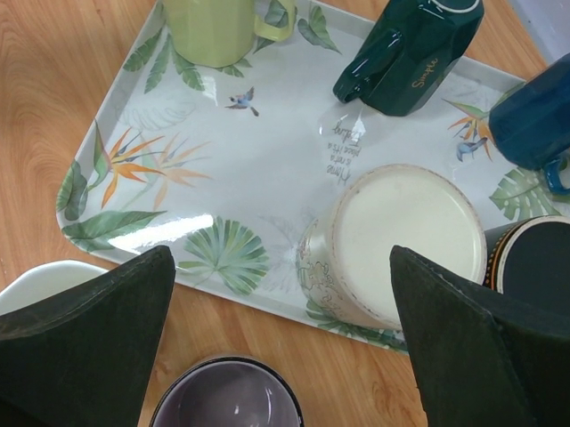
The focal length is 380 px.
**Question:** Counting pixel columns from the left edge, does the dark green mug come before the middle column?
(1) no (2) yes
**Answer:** 1

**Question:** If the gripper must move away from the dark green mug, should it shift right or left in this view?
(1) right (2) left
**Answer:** 2

